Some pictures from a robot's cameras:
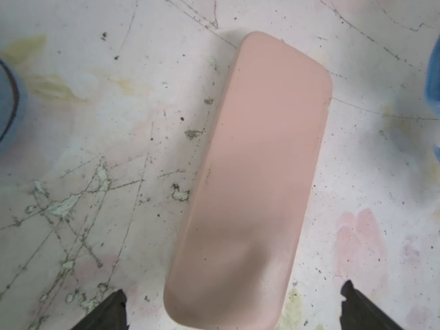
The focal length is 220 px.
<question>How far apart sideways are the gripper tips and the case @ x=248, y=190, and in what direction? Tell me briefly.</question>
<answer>Best guess: 0.3 inches to the right.</answer>
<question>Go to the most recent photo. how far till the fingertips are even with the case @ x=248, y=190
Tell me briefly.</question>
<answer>Estimated 1.9 inches.</answer>
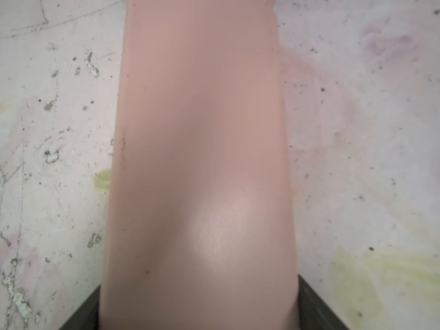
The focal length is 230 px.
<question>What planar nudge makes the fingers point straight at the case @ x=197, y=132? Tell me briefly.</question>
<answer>Shift 0.1 inches to the left and 2.3 inches up.</answer>
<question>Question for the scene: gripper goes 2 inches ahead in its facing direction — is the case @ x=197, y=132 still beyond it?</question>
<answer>no</answer>
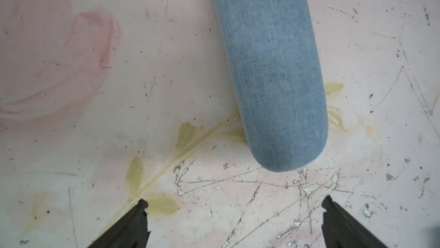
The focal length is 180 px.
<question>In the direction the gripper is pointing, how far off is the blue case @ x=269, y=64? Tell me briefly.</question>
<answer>The blue case @ x=269, y=64: 2.0 inches.</answer>
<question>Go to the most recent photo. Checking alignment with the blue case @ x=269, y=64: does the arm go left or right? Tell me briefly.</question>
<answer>Right, no doubt.</answer>
